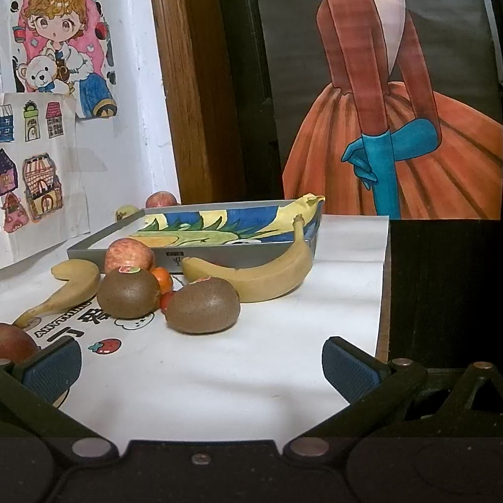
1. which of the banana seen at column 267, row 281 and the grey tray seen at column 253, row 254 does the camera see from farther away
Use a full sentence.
Of the banana seen at column 267, row 281 and the grey tray seen at column 253, row 254, the one sitting further away is the grey tray.
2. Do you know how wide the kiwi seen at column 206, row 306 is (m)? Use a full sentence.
In reality, the kiwi seen at column 206, row 306 is 0.047 m wide.
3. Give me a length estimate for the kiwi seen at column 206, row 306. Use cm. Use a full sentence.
Measured along its longest side, the kiwi seen at column 206, row 306 is about 6.7 cm.
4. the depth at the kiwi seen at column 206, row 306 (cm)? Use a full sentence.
The kiwi seen at column 206, row 306 lies at roughly 32.1 cm from the camera.
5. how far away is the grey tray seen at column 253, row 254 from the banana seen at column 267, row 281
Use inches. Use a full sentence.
In the real scene, the banana seen at column 267, row 281 and the grey tray seen at column 253, row 254 are separated by 2.6 in, point to point.
